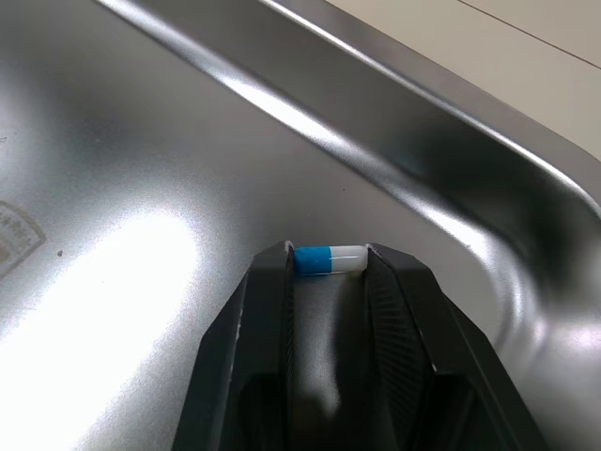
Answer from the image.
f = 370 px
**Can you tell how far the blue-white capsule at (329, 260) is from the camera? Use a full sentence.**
The camera is separated from the blue-white capsule at (329, 260) by 3.7 in.

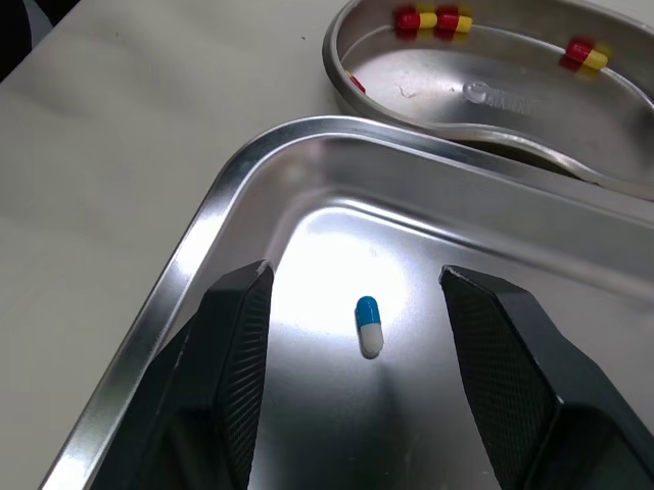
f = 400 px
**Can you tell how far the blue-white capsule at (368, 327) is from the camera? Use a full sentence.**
The camera is separated from the blue-white capsule at (368, 327) by 5.3 in.

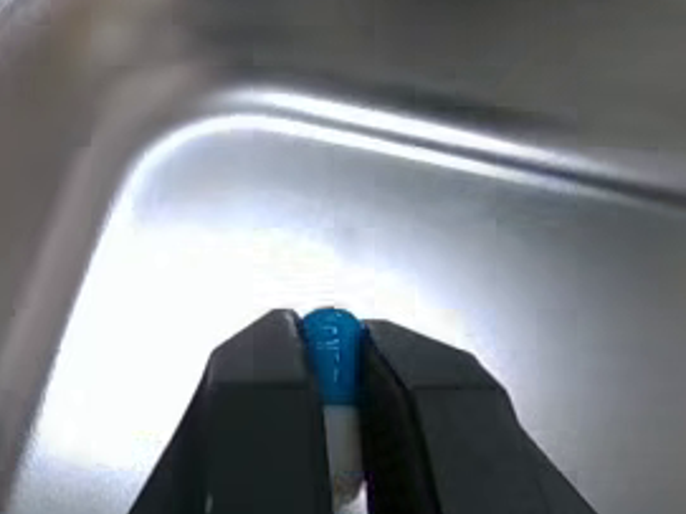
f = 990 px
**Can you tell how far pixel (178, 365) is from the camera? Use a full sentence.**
The camera is separated from pixel (178, 365) by 4.9 in.

